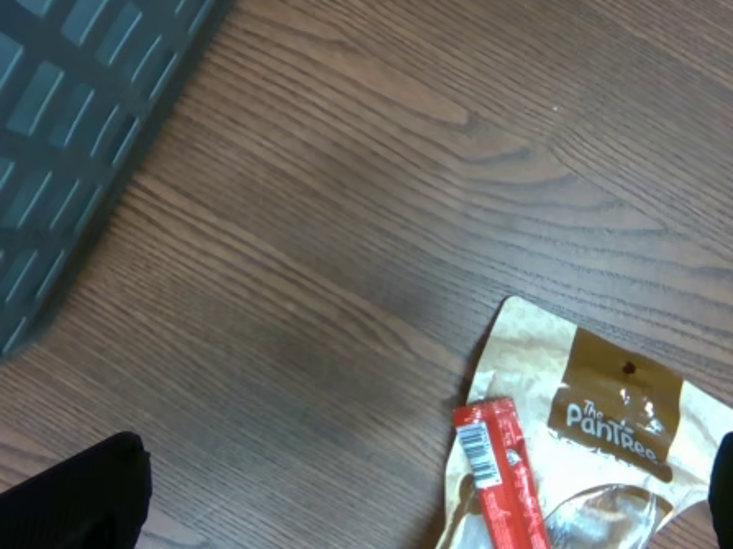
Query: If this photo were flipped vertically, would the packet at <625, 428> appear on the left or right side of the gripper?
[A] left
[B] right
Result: B
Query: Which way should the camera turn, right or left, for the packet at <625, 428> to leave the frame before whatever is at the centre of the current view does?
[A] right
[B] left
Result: B
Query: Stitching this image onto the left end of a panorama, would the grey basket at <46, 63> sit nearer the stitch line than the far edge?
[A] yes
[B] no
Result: B
